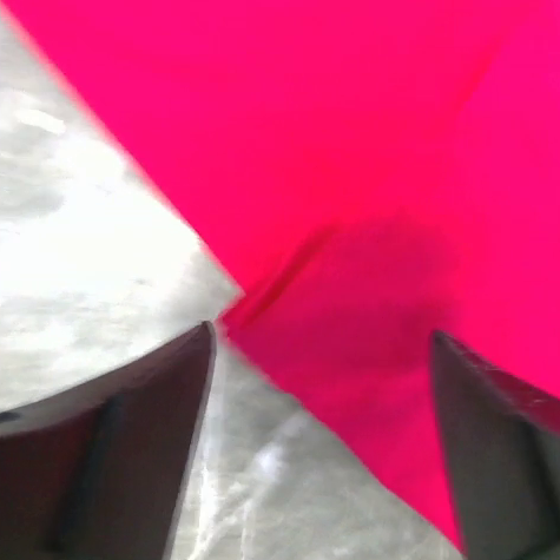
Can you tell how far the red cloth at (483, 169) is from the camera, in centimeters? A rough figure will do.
22 cm

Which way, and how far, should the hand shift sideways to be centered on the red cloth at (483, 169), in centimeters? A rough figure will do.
7 cm right

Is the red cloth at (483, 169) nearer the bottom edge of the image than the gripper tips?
no

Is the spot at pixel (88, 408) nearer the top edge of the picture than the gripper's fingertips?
no

